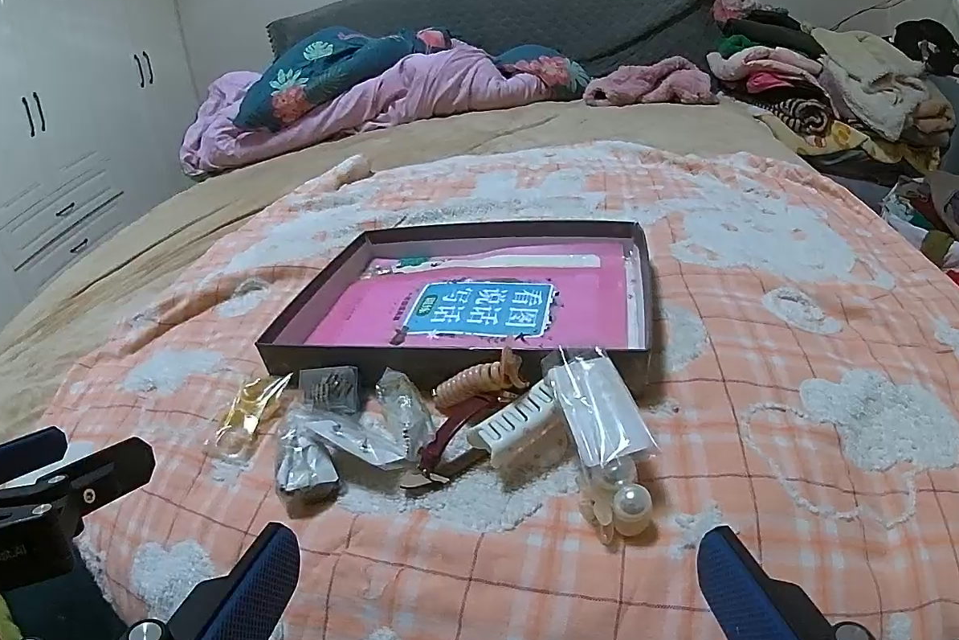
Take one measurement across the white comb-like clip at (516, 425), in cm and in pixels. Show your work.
Real size ≈ 5.3 cm
Edge pixels: (483, 449), (556, 398)
Size in the image = √((556 - 483)² + (449 - 398)²) = 89 px
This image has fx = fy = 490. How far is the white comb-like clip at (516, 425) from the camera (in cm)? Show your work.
Distance from the camera = focal length × real size / size in the image = 490 × 5.3 / 89 = 29.2 cm
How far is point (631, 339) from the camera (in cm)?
37.1
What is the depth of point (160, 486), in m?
0.318
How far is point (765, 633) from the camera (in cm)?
7.7
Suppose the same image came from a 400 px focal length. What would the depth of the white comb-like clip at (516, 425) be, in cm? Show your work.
Distance from the camera = focal length × real size / size in the image = 400 × 5.3 / 89 = 23.8 cm
